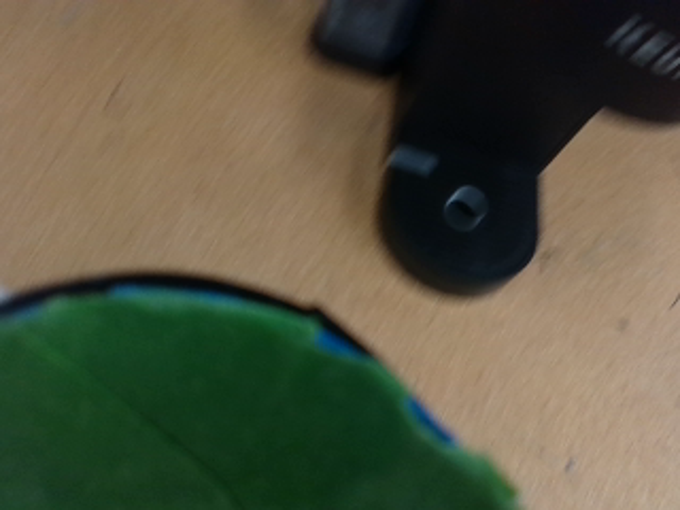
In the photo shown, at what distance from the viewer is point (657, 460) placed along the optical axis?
1.474ft

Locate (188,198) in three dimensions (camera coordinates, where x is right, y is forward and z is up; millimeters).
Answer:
(-110, 443, 38)

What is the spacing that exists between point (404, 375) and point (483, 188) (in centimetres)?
15.1

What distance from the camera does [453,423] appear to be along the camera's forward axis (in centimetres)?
42.2

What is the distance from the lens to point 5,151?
0.422 metres

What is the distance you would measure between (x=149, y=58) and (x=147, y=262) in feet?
0.548

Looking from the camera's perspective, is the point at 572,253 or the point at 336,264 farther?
the point at 572,253

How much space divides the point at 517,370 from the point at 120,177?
0.300 metres

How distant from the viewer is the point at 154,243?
0.422 metres

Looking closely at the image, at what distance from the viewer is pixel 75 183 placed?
1.396 ft

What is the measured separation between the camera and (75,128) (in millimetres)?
443

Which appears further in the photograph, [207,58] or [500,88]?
[207,58]

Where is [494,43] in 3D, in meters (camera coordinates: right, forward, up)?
(0.088, 0.400, 0.129)

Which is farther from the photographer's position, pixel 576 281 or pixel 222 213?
pixel 576 281

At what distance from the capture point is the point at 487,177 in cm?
48.4

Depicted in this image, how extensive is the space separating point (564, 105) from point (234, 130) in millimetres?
231

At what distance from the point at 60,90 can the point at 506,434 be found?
1.252 ft

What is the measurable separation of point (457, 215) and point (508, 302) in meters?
0.075

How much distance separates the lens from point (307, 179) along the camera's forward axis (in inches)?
18.74

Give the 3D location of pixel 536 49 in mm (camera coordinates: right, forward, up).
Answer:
(83, 294, 92)

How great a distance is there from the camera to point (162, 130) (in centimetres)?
46.1
